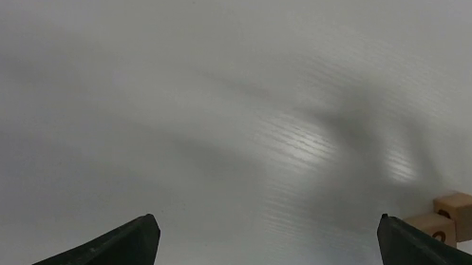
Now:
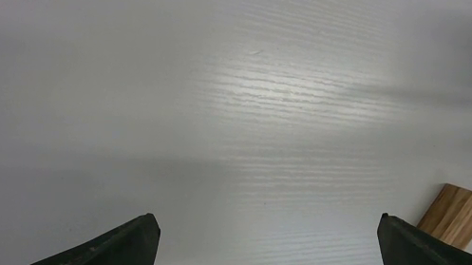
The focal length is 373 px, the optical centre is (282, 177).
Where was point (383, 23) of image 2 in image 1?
[459, 107]
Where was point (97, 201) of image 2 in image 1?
[189, 193]
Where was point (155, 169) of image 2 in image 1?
[241, 179]
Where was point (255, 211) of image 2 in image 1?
[312, 238]
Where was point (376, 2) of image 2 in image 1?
[457, 88]
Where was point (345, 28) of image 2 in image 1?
[425, 104]
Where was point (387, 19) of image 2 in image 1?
[464, 104]
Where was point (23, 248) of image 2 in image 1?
[122, 214]
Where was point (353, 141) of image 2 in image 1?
[411, 200]
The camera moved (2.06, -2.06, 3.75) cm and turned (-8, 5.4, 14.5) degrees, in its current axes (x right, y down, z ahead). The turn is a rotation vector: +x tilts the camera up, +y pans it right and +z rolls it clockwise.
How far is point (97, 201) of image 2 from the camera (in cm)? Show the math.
Same point in image 1: (189, 193)
Lens distortion: small
Without the rotation = (189, 193) rotated by (8, -5.4, -14.5) degrees = (152, 169)
Shift in x = 152 − 97 = 55 px
Pixels from centre = 152 − 282 = -130 px
Depth = (focal length × move right − pixels from centre × move ahead) ÷ shift = (373 × 2.06 − (-130) × 3.75) ÷ 55 = (768.38 − (-487.5)) ÷ 55 = 1255.88 ÷ 55 = 22.8 cm
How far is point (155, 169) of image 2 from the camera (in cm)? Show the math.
Same point in image 1: (241, 179)
Lens distortion: small
Without the rotation = (241, 179) rotated by (8, -5.4, -14.5) degrees = (200, 142)
Shift in x = 200 − 155 = 45 px
Pixels from centre = 200 − 282 = -82 px
Depth = (focal length × move right − pixels from centre × move ahead) ÷ shift = (373 × 2.06 − (-82) × 3.75) ÷ 45 = (768.38 − (-307.5)) ÷ 45 = 1075.88 ÷ 45 = 23.9 cm
